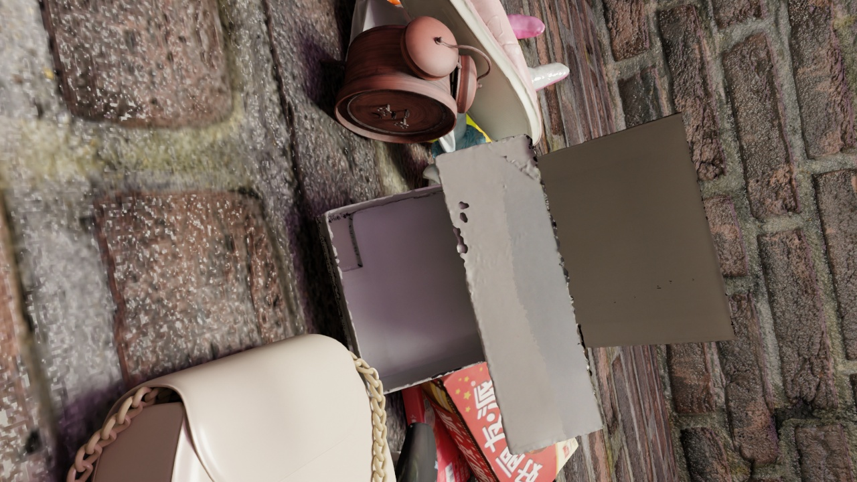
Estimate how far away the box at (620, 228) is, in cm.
49.5
